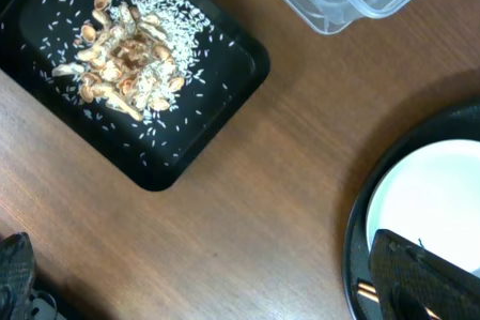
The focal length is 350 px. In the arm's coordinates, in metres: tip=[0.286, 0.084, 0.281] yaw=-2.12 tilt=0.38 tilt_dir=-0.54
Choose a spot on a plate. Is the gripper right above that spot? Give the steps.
Plate: pixel (454, 200)
Spot straight below the gripper: (204, 139)
Offset right in the image ≈ 0.275 m
Offset up in the image ≈ -0.064 m
Image right, in the arm's axes = (cos(yaw), sin(yaw)) = (cos(-2.12), sin(-2.12)) = (-0.522, -0.853)
Image up, in the arm's axes = (-sin(yaw), cos(yaw)) = (0.853, -0.522)
Move = offset right × image right + offset up × image up = 0.275 × (-0.522, -0.853) + (-0.064) × (0.853, -0.522) = (-0.198, -0.201) m
New position = tip + move = (0.286, 0.084) + (-0.198, -0.201) = (0.088, -0.117) m
Distance to move = √((-0.198)² + (-0.201)²) = 0.282 m
Lined up (within 0.02 m)? 0.282 ≥ 0.02, so no
